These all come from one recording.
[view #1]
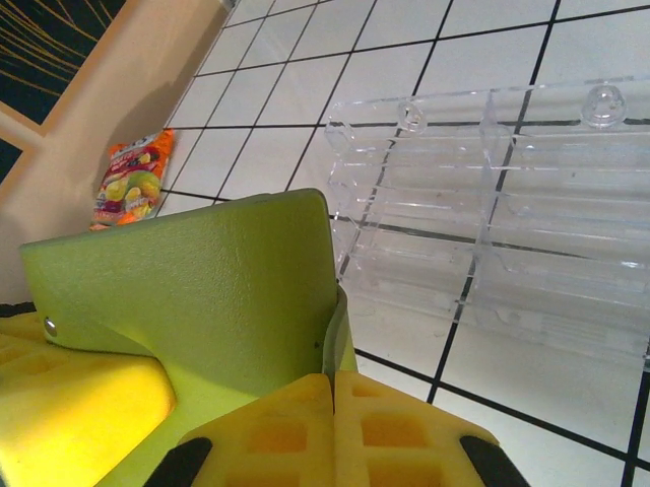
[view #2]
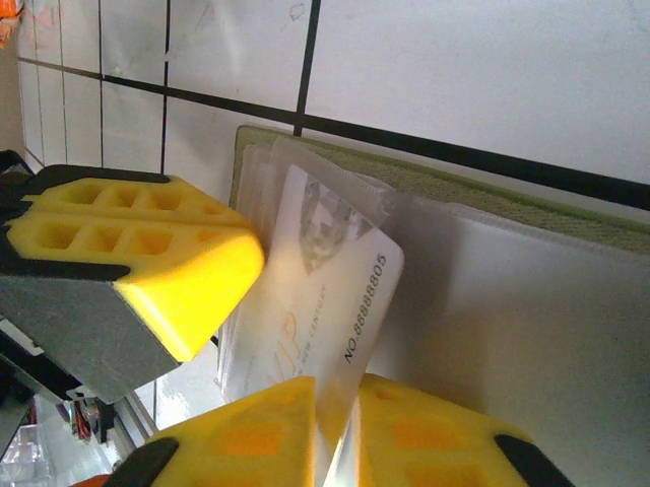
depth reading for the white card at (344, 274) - 0.092 m
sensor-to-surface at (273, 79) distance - 0.128 m
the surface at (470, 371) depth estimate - 0.088 m
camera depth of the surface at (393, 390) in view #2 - 0.080 m
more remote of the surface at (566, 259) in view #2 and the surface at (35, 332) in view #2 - The surface at (35, 332) in view #2
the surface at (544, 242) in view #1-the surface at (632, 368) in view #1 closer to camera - The surface at (632, 368) in view #1
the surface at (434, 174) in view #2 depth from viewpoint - 0.091 m
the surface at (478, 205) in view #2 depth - 0.083 m
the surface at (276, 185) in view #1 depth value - 0.411 m
